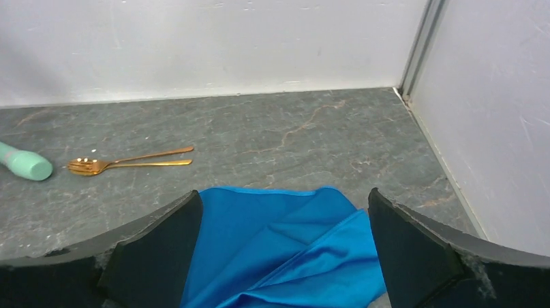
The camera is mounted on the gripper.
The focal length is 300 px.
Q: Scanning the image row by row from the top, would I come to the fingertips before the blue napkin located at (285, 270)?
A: yep
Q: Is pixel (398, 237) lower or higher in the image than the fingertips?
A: lower
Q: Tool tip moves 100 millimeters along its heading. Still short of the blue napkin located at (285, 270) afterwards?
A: nope
